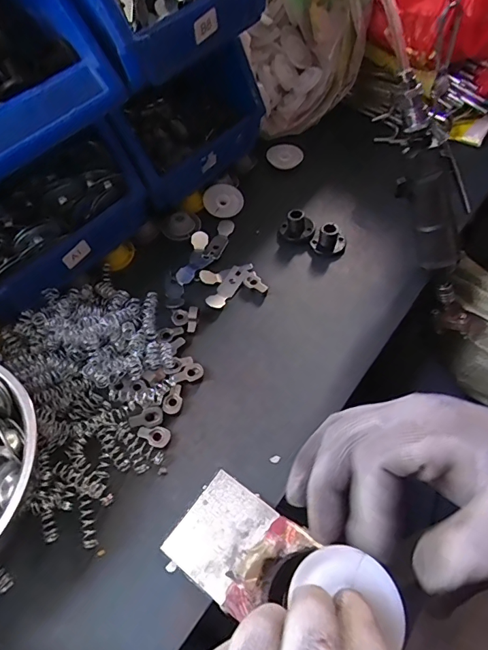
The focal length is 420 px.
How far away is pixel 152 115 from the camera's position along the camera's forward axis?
535 millimetres

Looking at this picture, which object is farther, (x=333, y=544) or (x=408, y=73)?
(x=408, y=73)

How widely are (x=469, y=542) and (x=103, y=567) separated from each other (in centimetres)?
26.9

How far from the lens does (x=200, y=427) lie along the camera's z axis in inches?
14.95

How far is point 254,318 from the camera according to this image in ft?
1.457

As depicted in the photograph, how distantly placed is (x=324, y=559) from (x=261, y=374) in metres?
0.222

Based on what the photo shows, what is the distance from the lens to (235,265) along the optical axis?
48.3 cm

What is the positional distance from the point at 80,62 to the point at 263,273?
10.18 inches

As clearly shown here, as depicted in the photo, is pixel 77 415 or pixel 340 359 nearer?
pixel 77 415

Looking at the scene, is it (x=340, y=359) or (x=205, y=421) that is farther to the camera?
(x=340, y=359)

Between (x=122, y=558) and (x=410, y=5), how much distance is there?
26.88 inches

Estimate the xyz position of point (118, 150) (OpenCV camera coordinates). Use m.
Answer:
(-0.127, -0.178, 0.425)

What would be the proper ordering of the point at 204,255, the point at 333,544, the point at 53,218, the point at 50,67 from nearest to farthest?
the point at 333,544 → the point at 50,67 → the point at 53,218 → the point at 204,255

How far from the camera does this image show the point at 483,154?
620 mm

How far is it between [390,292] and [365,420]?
26.6 cm

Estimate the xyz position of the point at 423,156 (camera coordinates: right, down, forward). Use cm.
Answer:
(16.8, -15.7, 39.3)

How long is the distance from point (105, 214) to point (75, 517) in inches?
11.21

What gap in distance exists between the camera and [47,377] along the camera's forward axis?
1.260 feet

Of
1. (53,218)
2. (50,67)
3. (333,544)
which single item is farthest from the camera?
(53,218)

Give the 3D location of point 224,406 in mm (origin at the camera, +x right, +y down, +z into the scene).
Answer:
(-18, 76, 393)

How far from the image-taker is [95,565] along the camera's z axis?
0.323m

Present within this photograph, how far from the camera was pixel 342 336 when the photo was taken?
433mm

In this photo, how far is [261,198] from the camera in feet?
1.810
